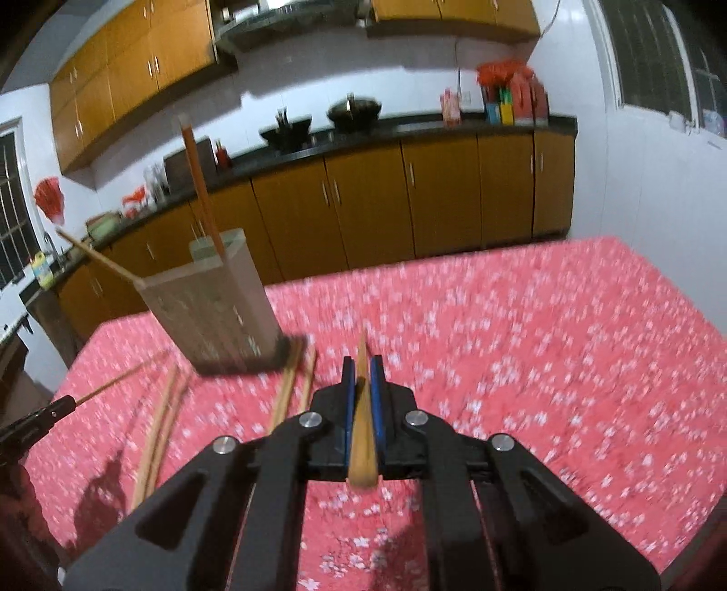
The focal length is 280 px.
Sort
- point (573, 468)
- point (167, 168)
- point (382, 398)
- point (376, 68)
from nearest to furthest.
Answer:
point (382, 398) → point (573, 468) → point (376, 68) → point (167, 168)

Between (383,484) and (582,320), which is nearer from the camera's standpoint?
(383,484)

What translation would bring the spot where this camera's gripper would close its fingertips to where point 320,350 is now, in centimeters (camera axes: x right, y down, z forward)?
(-4.9, 2.4, 18.2)

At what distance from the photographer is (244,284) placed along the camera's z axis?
0.803 feet

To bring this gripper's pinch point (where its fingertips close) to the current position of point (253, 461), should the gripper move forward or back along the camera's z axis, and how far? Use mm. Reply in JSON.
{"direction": "back", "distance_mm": 64}

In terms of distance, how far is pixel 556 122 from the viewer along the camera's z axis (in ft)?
4.057

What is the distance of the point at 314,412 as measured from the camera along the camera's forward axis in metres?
0.081

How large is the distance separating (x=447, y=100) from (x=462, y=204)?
2.568 feet

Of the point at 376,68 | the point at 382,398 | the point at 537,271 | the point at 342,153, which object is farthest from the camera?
the point at 376,68

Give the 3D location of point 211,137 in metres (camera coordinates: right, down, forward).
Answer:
(-1.057, -1.109, 1.506)

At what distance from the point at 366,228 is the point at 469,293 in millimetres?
1144

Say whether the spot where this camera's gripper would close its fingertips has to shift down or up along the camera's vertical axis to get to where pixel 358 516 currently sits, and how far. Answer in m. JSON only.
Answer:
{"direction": "down", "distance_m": 0.123}

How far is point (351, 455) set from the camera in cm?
7.0

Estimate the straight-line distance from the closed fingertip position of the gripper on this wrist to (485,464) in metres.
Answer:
0.075

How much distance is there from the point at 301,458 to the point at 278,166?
137.9 centimetres

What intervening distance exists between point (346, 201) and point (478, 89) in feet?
4.428

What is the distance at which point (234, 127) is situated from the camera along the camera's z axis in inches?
58.89

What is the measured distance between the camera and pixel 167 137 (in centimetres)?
143.1

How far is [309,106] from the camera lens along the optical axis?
4.883 ft

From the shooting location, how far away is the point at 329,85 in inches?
55.95

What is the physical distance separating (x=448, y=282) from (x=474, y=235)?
50.70 inches

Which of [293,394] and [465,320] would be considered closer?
[293,394]

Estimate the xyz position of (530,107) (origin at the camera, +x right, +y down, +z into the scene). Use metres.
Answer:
(1.054, -1.186, 1.206)

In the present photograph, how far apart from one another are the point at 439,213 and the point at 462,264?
1.113 meters

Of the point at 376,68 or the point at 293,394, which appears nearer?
the point at 293,394

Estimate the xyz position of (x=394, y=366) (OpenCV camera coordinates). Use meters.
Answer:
(0.032, 0.070, 0.274)

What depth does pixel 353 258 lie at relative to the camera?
1522 millimetres
